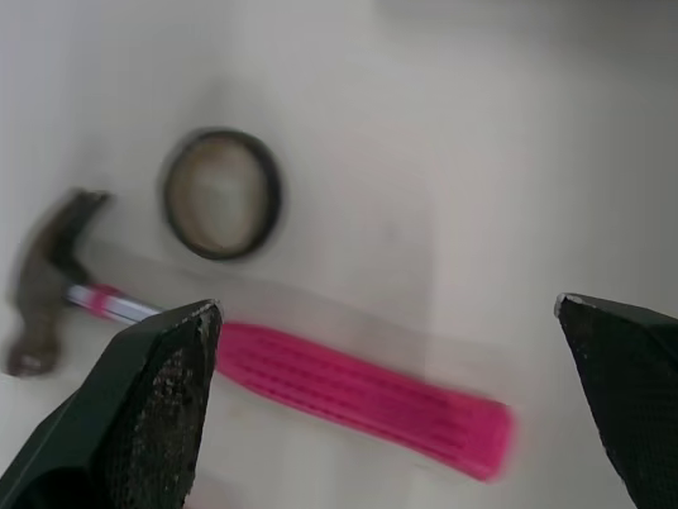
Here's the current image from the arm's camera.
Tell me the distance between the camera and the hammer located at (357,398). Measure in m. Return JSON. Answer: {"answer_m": 0.142}
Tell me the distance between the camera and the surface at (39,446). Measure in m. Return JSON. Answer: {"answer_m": 0.058}
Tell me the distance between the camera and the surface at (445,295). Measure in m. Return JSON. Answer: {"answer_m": 0.143}
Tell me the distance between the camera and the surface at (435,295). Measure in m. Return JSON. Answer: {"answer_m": 0.144}
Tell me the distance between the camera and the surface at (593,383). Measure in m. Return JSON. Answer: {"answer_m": 0.089}
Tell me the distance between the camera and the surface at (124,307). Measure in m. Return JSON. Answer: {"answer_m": 0.162}
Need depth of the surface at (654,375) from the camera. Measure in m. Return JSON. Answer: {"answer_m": 0.071}
